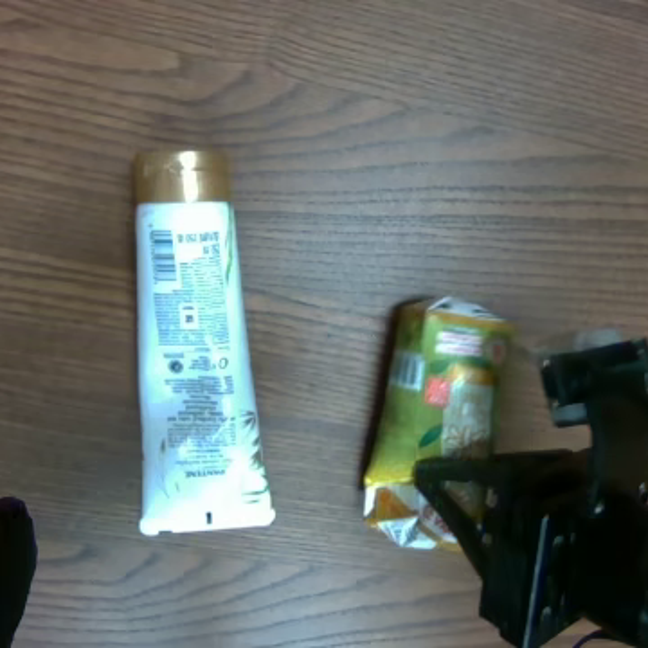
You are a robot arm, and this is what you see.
**To bring the white tube at (206, 483) to the middle of the view, should the viewport pan left or right?**
Left

**If the barcode at (405, 377) rolls and bumps the white tube at (206, 483), does the white tube at (206, 483) get pushed right or left as the camera sees it?**
Left

